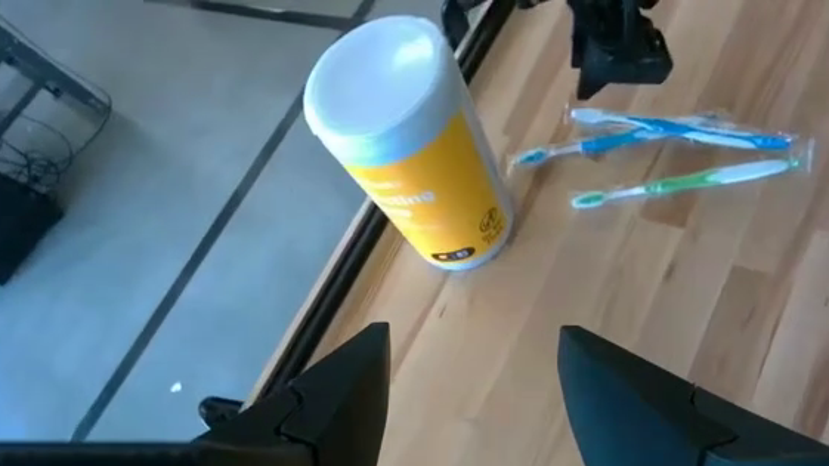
If a laser pointer's dot moved from the toothbrush at pixel column 763, row 169 to the white lid at pixel column 379, row 98 on a screen displaying this picture, would it travel left or right?
Left.
If the white lid at pixel column 379, row 98 were moved to the other side of the toothbrush at pixel column 763, row 169, which way would it travel in the picture, right or left?
Right.
